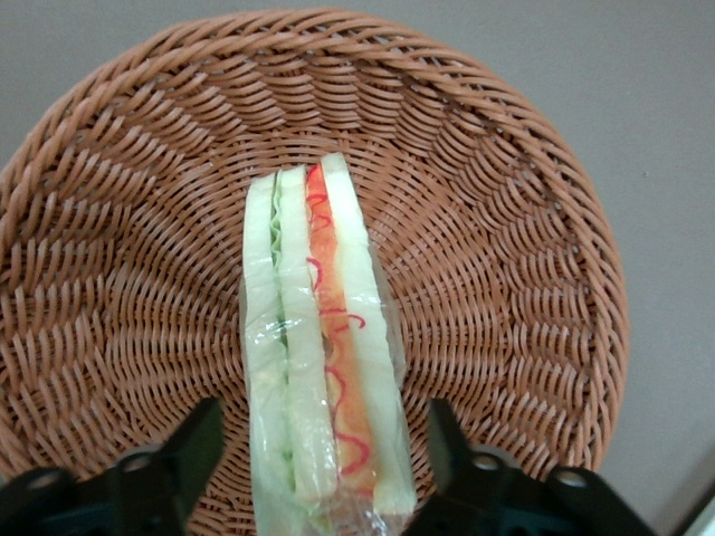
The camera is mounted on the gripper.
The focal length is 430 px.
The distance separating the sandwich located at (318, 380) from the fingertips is 3.3 cm.
